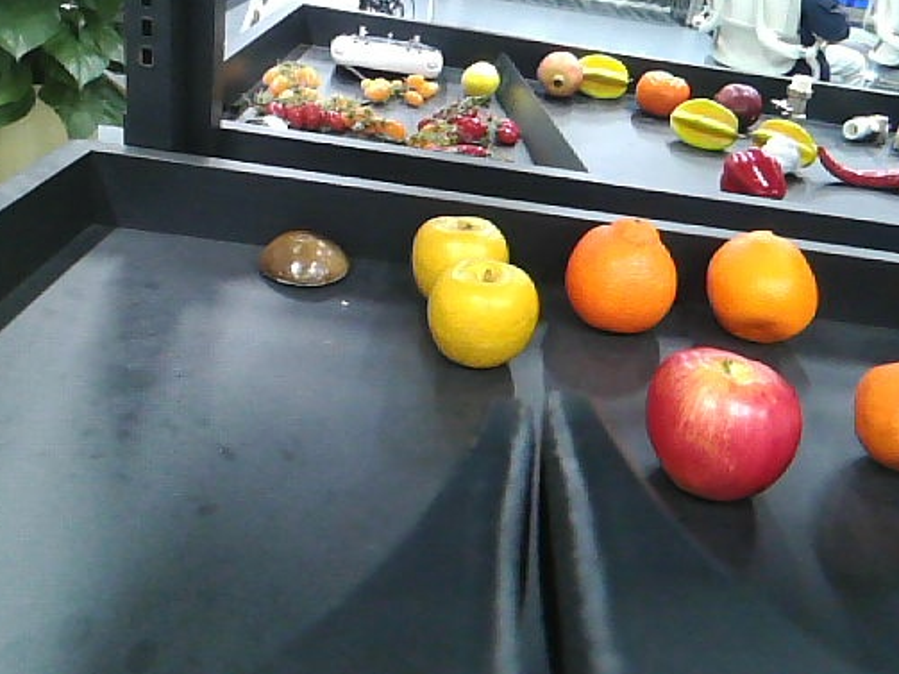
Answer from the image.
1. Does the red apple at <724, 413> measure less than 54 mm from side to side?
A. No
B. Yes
A
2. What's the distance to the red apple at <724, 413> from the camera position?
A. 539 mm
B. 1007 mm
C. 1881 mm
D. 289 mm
A
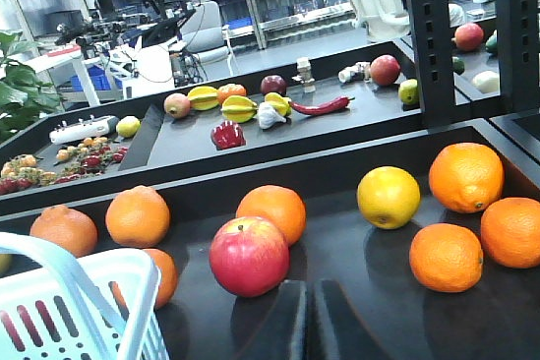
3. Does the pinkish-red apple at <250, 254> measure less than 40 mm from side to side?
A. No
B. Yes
A
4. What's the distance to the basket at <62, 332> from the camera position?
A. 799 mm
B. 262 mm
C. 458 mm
C
